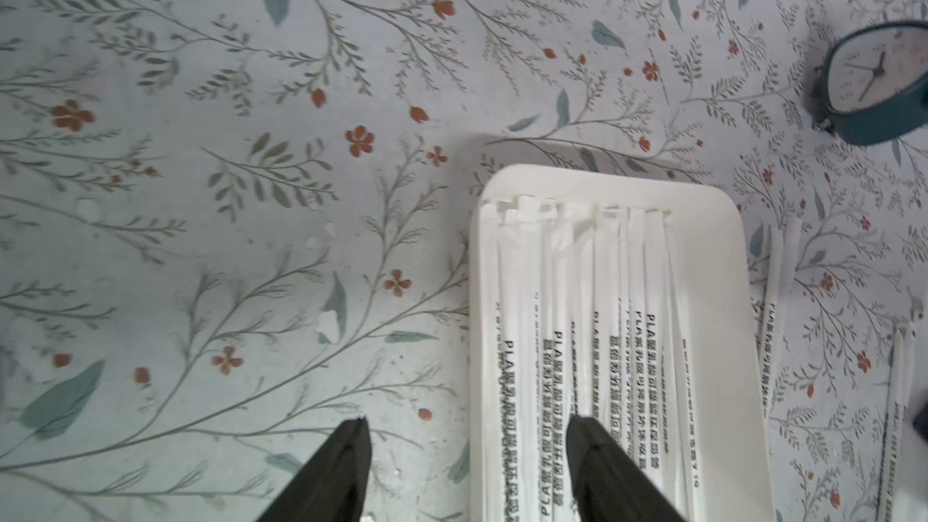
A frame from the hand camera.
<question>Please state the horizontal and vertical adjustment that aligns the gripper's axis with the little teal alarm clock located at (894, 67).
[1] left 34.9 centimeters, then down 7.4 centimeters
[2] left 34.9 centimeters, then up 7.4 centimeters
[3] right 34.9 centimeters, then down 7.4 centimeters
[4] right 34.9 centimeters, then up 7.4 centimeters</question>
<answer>[4] right 34.9 centimeters, then up 7.4 centimeters</answer>
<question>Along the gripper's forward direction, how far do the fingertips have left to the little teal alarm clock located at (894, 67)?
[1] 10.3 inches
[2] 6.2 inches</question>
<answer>[1] 10.3 inches</answer>
